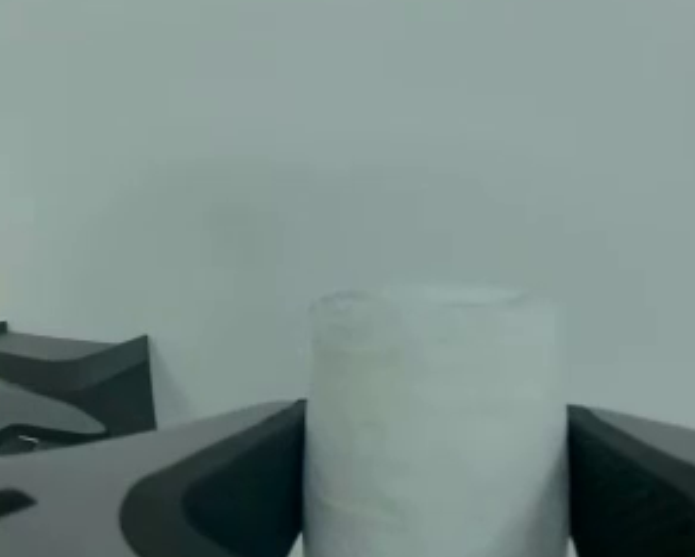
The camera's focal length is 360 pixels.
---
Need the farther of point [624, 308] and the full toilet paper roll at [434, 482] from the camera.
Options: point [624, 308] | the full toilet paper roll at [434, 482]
point [624, 308]
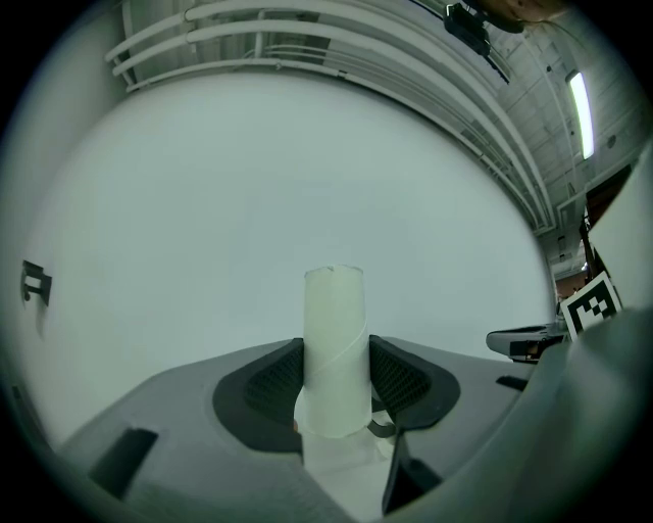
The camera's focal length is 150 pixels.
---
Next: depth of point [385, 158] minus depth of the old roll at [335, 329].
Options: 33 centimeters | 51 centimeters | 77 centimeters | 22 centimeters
33 centimeters
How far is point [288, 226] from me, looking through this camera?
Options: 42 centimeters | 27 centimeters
27 centimeters
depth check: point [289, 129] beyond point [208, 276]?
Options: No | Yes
Yes
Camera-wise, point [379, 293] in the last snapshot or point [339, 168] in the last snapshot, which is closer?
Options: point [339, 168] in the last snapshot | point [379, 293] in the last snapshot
point [379, 293] in the last snapshot
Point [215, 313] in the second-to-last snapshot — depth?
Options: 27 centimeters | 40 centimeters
27 centimeters
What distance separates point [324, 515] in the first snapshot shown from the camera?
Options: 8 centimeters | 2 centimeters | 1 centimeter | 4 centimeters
8 centimeters
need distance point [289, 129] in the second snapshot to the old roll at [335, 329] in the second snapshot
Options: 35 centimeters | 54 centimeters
54 centimeters
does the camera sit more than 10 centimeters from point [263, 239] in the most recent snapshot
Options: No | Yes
Yes
